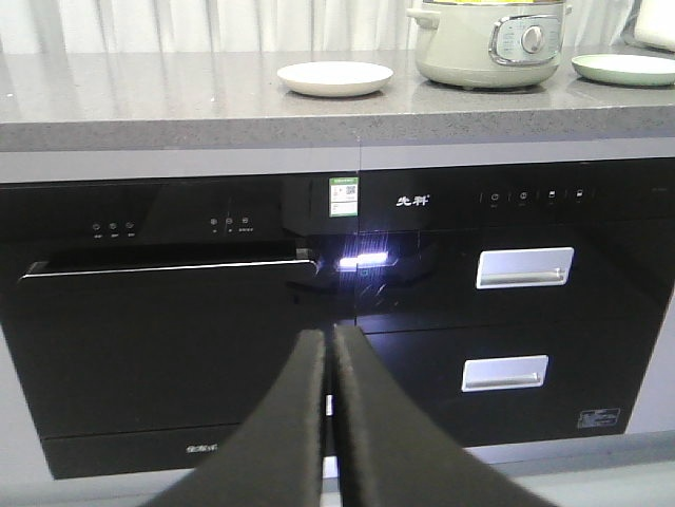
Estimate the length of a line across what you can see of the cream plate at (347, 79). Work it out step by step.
Actual size ≈ 17.5 cm
Edges: (281, 79), (389, 79)
Size in the image = 389 − 281 = 108 px
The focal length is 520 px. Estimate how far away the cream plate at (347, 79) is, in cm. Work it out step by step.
Depth = focal length × actual size ÷ size in the image = 520 × 17.5 ÷ 108 = 84.3 cm
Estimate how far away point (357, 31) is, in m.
1.305
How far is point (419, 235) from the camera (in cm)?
85.3
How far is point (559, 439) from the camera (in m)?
1.115
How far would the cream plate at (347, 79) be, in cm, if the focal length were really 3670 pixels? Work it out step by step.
Depth = focal length × actual size ÷ size in the image = 3670 × 17.5 ÷ 108 = 594.7 cm
